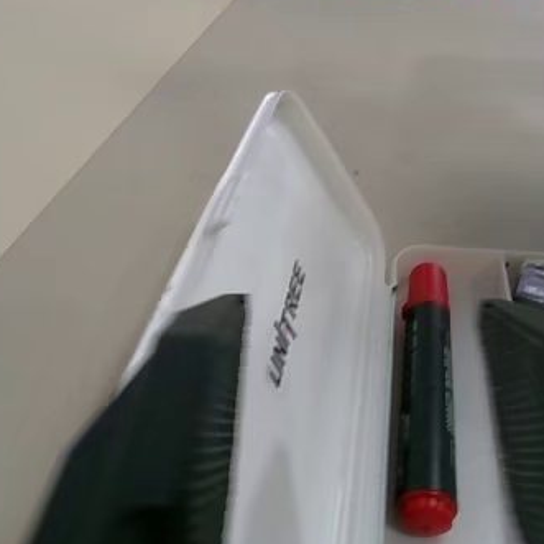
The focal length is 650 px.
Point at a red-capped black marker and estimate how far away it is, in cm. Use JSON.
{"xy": [426, 487], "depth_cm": 19.8}
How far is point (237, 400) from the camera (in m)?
0.084
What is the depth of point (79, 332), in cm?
27.8
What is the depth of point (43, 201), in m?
0.358
